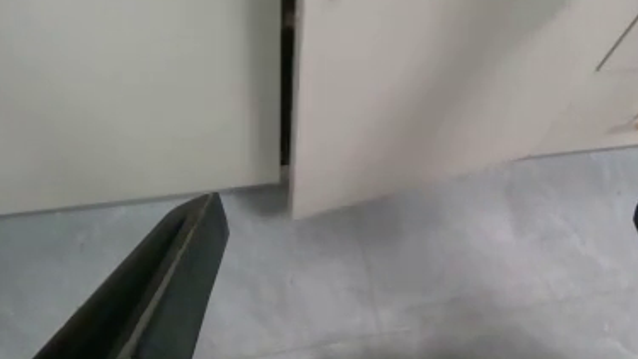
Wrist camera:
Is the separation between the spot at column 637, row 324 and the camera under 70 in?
yes
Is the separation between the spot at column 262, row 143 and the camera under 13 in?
no
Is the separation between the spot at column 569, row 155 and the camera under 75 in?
yes
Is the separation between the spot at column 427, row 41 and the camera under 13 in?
no
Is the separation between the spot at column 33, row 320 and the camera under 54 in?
yes
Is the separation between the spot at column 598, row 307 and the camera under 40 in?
yes
